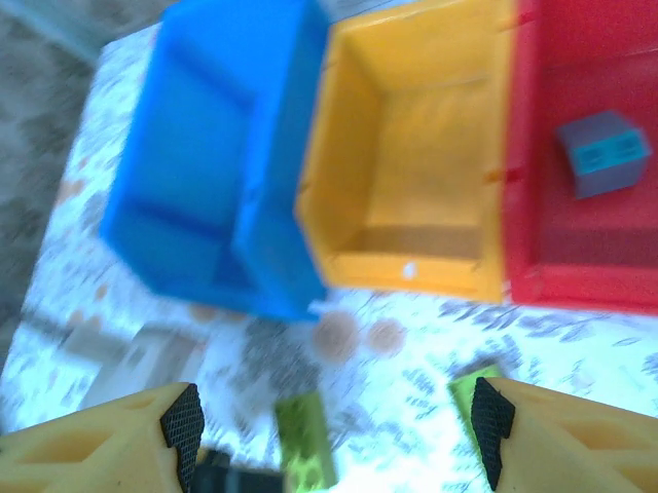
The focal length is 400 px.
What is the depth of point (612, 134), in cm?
21.0
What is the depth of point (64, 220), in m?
0.561
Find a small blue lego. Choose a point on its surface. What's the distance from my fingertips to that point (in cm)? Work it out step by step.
Where the fingertips would meet: at (337, 399), depth: about 9.3 cm
Small blue lego: at (609, 151), depth: about 20.7 cm
Ahead = object depth - fingertip depth = 20.7 - 9.3 = 11.4 cm
Right of the fingertips: about 14.3 cm
Down from the fingertips: about -8.5 cm
Straight-line distance = sqrt(ahead^2 + right^2 + down^2) = sqrt(11.4^2 + 14.3^2 + (-8.5)^2) = 20.2 cm
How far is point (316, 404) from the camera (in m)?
0.289
